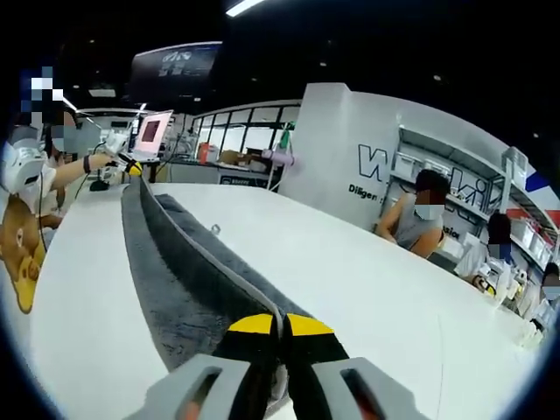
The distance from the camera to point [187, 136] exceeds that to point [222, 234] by 3.22 meters.
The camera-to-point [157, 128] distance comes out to 0.67 meters.
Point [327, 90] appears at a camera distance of 2.39 meters.
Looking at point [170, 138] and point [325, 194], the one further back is point [170, 138].
